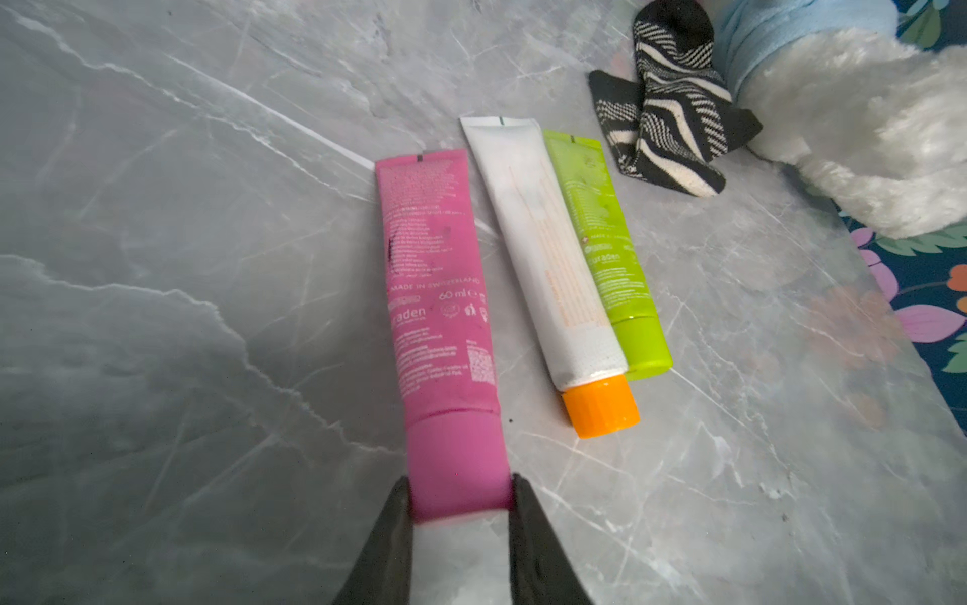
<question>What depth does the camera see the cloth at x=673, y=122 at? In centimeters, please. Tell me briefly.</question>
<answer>The camera is separated from the cloth at x=673, y=122 by 25.2cm.</answer>
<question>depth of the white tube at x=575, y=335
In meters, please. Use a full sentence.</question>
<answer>From where the picture was taken, the white tube at x=575, y=335 is about 0.147m away.</answer>
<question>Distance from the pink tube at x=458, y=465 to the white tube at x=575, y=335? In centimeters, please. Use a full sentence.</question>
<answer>The real-world distance between the white tube at x=575, y=335 and the pink tube at x=458, y=465 is approximately 8.0cm.</answer>
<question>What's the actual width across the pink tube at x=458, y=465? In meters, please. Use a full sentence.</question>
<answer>A gripper closing on the pink tube at x=458, y=465 needs an opening of about 0.033m.</answer>
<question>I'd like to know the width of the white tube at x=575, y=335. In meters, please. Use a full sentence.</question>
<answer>The width across the white tube at x=575, y=335 works out to 0.033m.</answer>
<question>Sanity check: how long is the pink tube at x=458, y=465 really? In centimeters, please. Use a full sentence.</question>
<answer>The true length of the pink tube at x=458, y=465, not its pixel size, is 13.4cm.</answer>
